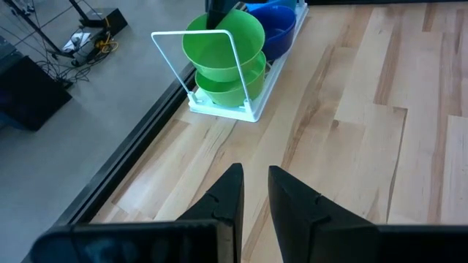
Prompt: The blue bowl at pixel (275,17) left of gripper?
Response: Nope.

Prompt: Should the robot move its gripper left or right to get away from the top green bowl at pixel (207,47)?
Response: Right.

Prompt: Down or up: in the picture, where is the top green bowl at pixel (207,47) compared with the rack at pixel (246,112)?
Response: Up.

